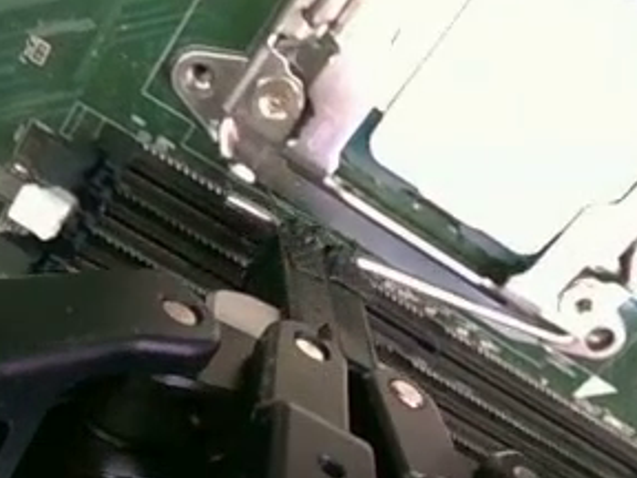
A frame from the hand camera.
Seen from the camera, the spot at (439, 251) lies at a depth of 16 centimetres.
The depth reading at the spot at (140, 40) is 15 centimetres.
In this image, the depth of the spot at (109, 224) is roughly 16 centimetres.
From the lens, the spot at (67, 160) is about 14 centimetres away.
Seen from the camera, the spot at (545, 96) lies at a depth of 15 centimetres.
